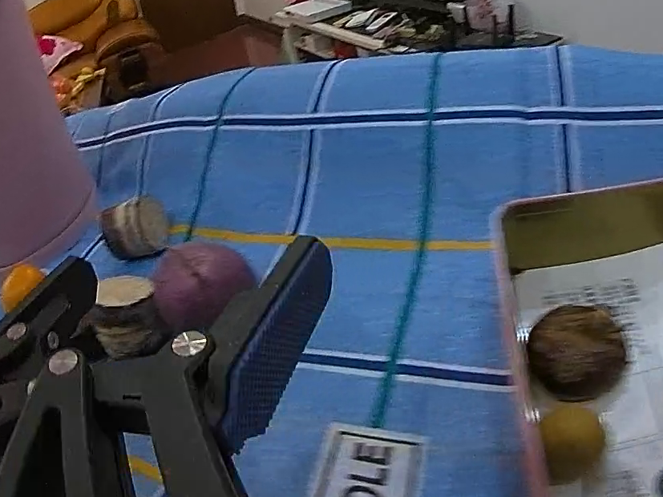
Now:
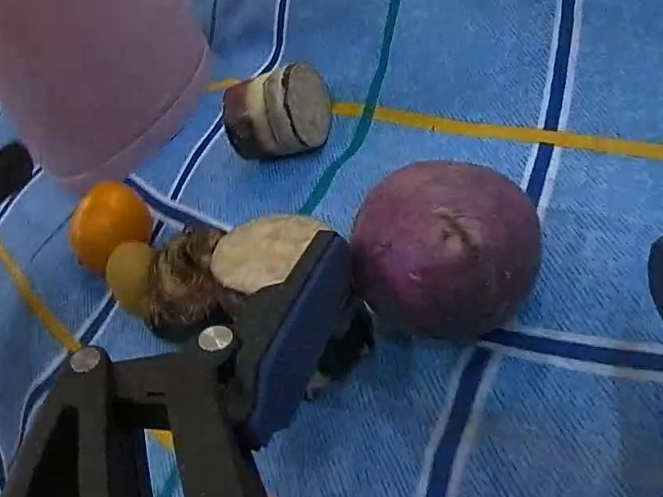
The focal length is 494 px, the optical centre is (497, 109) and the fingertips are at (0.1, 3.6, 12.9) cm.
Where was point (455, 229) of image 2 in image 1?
[193, 271]
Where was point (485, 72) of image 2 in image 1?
[259, 200]
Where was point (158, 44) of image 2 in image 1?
[61, 181]
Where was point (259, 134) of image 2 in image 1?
[123, 240]
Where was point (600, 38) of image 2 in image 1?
[329, 173]
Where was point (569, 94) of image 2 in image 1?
[308, 211]
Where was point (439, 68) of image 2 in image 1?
[233, 199]
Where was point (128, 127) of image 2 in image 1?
[41, 236]
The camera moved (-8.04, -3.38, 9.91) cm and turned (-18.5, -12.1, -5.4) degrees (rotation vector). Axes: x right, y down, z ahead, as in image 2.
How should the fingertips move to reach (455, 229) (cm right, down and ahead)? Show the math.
Match in image 1: (193, 271)
Lens distortion: too large to triangulate
Estimated depth ≈ 11.1 cm
Right of the camera = (x − centre x) × depth ÷ focal length = (455 − 497) × 11.1 ÷ 494 = -0.9 cm
Down from the camera = (y − centre y) × depth ÷ focal length = (229 − 109) × 11.1 ÷ 494 = 2.7 cm
From the fingertips = (right, down, depth) − fingertips = (-0.9, 2.7, 11.1) − (0.1, 3.6, 12.9) = (-1.0, -0.9, -1.8) cm
Between the fingers? maybe
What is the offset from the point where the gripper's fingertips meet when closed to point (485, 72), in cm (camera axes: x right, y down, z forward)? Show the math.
Match in image 1: (259, 200)
Lens distortion: too large to triangulate
Estimated depth ≈ 20.4 cm
Right of the camera = (x − centre x) × depth ÷ focal length = (485 − 497) × 20.4 ÷ 494 = -0.5 cm
Down from the camera = (y − centre y) × depth ÷ focal length = (72 − 109) × 20.4 ÷ 494 = -1.5 cm
From the fingertips = (right, down, depth) − fingertips = (-0.5, -1.5, 20.4) − (0.1, 3.6, 12.9) = (-0.6, -5.1, 7.5) cm
Between the fingers? no
